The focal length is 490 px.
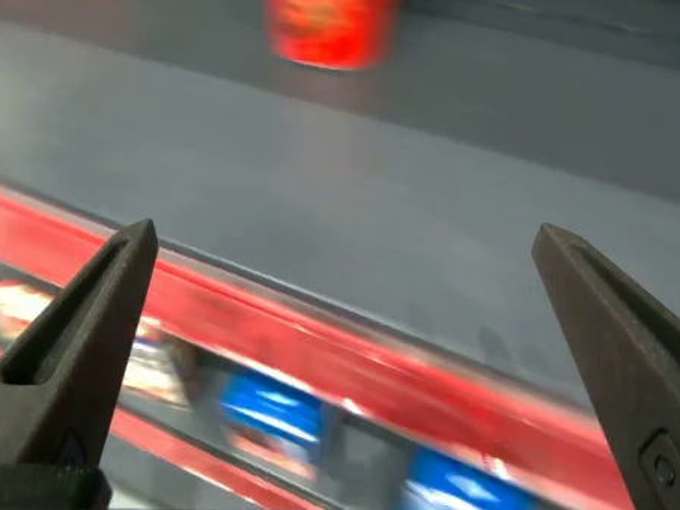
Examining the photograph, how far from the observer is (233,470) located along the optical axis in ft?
1.811

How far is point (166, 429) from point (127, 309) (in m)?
0.539

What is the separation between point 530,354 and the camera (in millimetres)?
249

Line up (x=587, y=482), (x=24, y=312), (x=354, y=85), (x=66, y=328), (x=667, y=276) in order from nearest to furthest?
1. (x=66, y=328)
2. (x=587, y=482)
3. (x=667, y=276)
4. (x=354, y=85)
5. (x=24, y=312)

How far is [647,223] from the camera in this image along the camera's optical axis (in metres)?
0.320

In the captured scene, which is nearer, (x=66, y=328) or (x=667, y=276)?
(x=66, y=328)

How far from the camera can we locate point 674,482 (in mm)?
78

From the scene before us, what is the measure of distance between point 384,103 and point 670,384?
0.316 meters

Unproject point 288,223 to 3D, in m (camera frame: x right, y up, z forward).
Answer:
(-0.032, 0.019, 0.289)

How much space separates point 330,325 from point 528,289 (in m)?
0.115

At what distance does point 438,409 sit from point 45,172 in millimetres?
269

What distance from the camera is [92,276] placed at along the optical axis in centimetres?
9.5

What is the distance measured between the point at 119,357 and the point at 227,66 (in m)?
0.327

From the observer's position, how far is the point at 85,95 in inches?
13.40

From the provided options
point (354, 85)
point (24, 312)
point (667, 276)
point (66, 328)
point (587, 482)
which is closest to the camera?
point (66, 328)

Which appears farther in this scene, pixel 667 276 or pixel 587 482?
pixel 667 276

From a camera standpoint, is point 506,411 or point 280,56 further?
point 280,56

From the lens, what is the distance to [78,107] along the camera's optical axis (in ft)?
1.089

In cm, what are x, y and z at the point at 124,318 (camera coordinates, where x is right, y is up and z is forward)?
(-4.5, -1.3, 9.8)

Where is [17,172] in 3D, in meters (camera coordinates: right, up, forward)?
(-0.201, 0.052, 0.292)

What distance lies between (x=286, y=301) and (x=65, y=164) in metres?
0.171

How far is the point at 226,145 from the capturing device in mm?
322

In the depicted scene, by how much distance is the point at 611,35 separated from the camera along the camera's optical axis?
0.406 m
